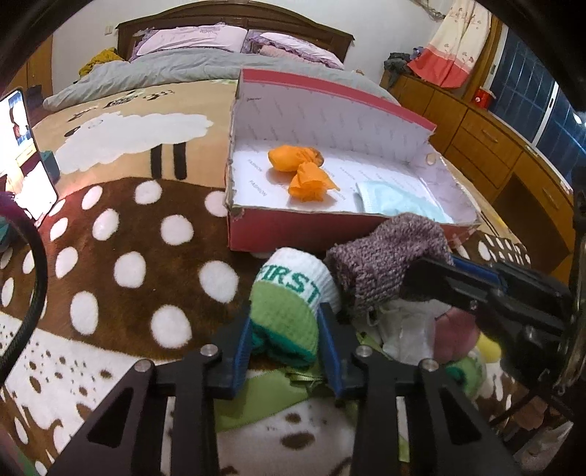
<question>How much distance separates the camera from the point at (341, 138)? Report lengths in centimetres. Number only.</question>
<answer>26.1</answer>
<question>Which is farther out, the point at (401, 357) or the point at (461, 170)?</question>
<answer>point at (461, 170)</answer>
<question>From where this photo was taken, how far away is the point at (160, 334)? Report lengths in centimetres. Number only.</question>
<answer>11.0</answer>
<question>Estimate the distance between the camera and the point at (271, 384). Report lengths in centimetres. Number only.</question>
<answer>10.8</answer>
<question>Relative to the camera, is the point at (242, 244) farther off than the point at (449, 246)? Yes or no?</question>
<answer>no</answer>
